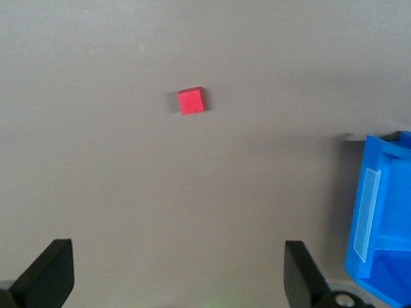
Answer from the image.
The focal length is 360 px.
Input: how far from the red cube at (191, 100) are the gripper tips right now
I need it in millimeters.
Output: 407
